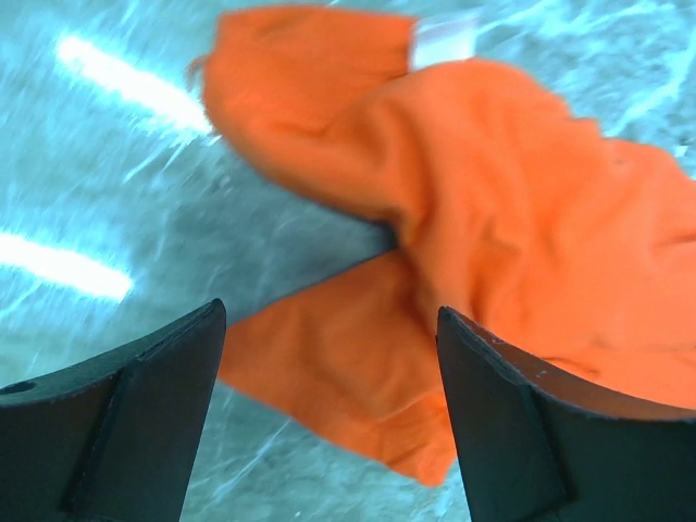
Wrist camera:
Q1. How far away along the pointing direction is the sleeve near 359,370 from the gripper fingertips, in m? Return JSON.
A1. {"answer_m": 0.011}

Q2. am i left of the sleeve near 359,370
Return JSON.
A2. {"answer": true}

